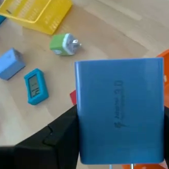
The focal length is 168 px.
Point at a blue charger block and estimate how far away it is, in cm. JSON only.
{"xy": [119, 115], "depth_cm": 8.1}
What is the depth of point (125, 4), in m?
0.316
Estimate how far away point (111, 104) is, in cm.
8.1
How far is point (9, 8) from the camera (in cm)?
39.3
